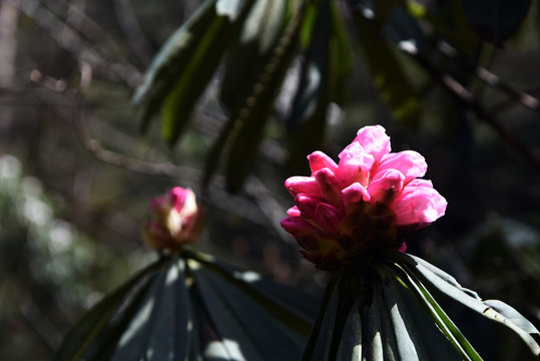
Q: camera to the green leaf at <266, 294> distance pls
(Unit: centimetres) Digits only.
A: 51.0
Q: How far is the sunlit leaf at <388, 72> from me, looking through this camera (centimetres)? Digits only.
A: 70.1
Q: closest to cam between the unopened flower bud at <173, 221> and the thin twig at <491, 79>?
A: unopened flower bud
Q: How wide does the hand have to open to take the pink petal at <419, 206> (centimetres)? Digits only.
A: 2.4
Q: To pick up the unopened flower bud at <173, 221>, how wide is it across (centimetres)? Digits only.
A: 4.1
